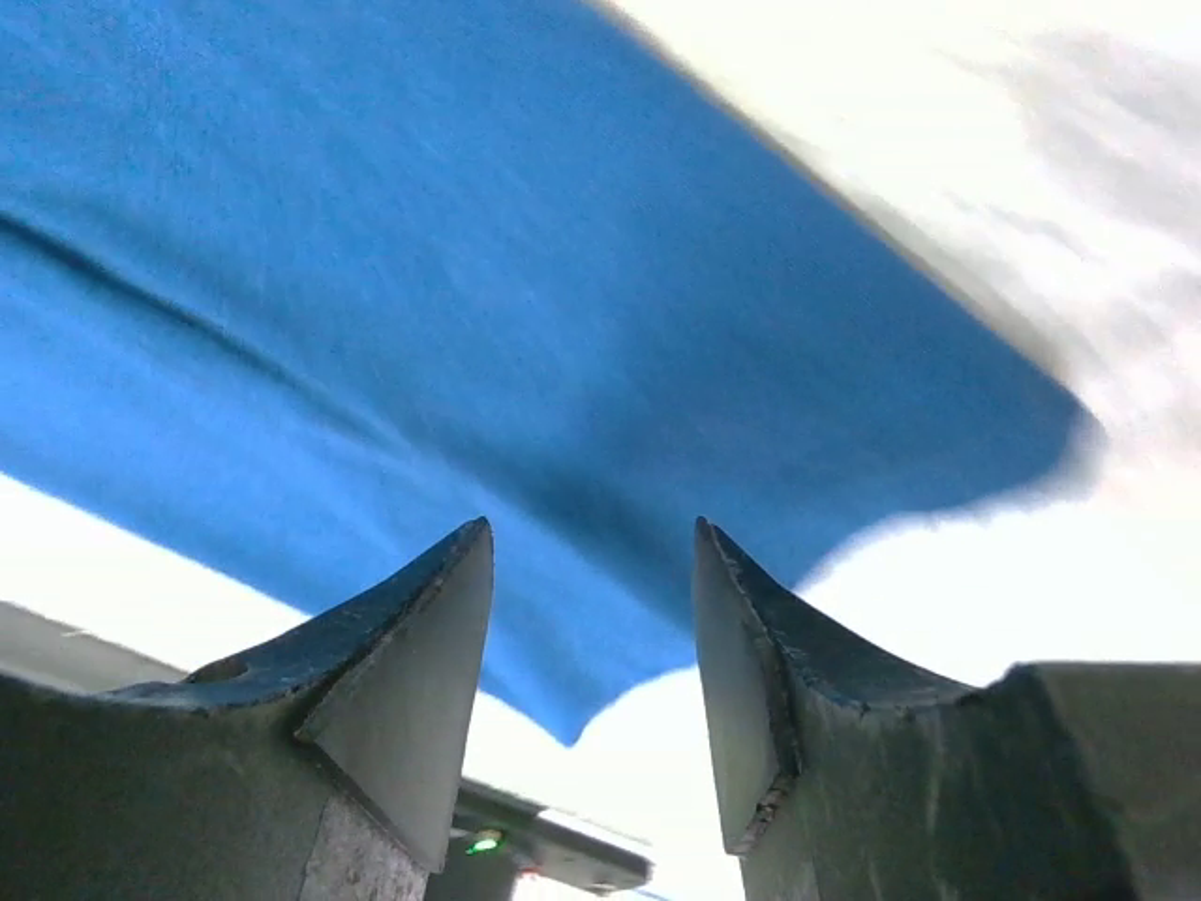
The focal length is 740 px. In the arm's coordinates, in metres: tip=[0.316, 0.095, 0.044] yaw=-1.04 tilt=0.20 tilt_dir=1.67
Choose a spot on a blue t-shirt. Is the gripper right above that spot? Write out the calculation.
Blue t-shirt: at (368, 273)
Where the gripper would land: (614, 445)
Gap right in the picture ≈ -0.049 m
Gap up in the picture ≈ 0.039 m
Picture right, in the arm's axes = (cos(yaw), sin(yaw)) = (cos(-1.04), sin(-1.04)) = (0.506, -0.862)
Picture up, in the arm's axes = (-sin(yaw), cos(yaw)) = (0.862, 0.506)
Move = gap right · picture right + gap up · picture up = -0.049 · (0.506, -0.862) + 0.039 · (0.862, 0.506) = (0.009, 0.062) m
New position = tip + move = (0.316, 0.095) + (0.009, 0.062) = (0.325, 0.157) m
Distance to move = √(0.009² + 0.062²) = 0.063 m
Lined up (within 0.02 m)? 0.063 ≥ 0.02, so no
